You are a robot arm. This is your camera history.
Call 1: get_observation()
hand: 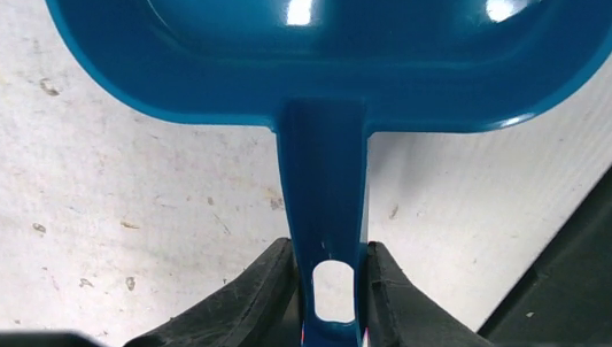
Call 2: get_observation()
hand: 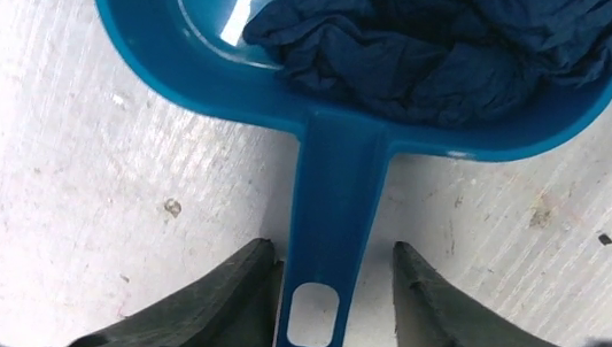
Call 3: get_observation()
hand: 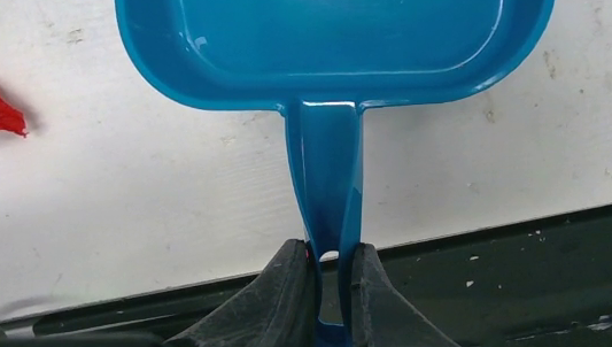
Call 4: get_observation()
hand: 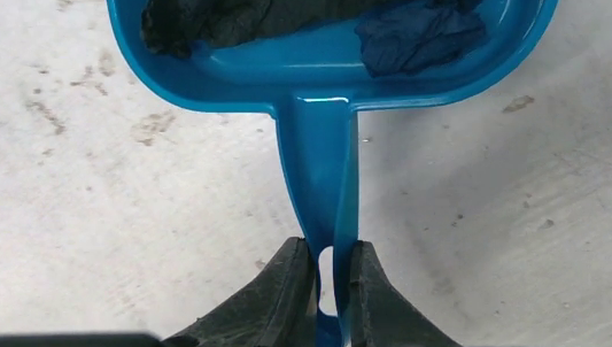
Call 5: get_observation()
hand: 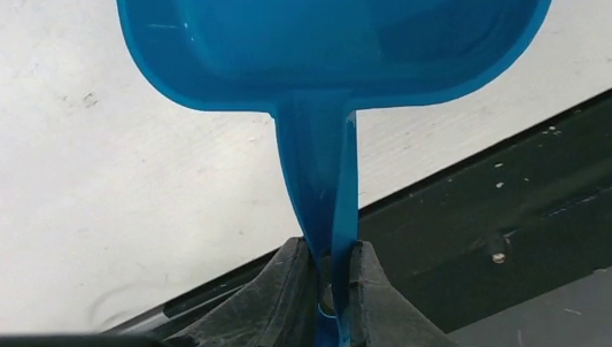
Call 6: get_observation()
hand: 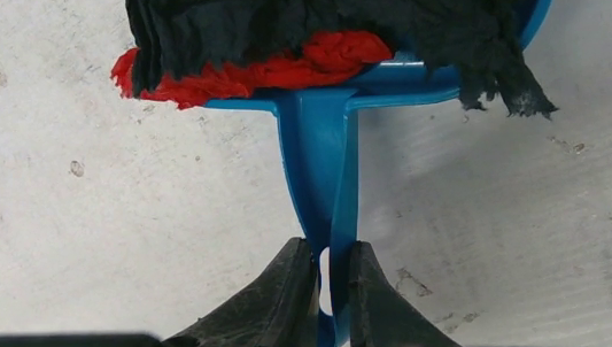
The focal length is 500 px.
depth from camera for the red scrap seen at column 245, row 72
Roughly 13.1cm

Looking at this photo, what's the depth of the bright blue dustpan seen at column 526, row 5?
Roughly 11.2cm

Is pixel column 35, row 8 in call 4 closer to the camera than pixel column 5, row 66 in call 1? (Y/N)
N

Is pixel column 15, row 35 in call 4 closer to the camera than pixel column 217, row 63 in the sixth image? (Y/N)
N

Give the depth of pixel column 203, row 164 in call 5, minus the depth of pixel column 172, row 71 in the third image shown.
14.9cm

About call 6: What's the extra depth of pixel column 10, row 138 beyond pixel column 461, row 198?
Roughly 6.1cm

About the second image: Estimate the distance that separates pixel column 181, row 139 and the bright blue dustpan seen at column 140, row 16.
Roughly 3.7cm

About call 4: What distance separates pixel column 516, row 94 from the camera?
Roughly 17.3cm

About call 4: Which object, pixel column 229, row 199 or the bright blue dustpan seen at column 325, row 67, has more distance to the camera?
Pixel column 229, row 199

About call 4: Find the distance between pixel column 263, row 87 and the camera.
Roughly 13.9cm

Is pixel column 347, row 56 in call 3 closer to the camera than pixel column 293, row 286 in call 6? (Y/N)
N

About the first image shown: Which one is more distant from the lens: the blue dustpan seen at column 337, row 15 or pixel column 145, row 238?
Pixel column 145, row 238

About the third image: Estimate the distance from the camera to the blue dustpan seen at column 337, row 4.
Roughly 14.6cm

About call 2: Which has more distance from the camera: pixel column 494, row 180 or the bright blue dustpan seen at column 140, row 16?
Pixel column 494, row 180

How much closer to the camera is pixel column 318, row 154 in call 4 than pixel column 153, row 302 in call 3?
15.0cm

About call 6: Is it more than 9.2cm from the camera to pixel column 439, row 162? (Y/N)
Y

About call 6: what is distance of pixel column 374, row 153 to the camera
Roughly 16.4cm

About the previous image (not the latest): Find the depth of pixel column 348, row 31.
Roughly 13.9cm

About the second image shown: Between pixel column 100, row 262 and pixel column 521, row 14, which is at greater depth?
Pixel column 100, row 262

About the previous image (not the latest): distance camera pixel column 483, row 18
Roughly 12.9cm

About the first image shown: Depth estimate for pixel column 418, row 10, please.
Roughly 11.7cm

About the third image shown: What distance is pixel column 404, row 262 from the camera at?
Roughly 26.4cm

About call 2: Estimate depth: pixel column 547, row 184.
Roughly 13.8cm

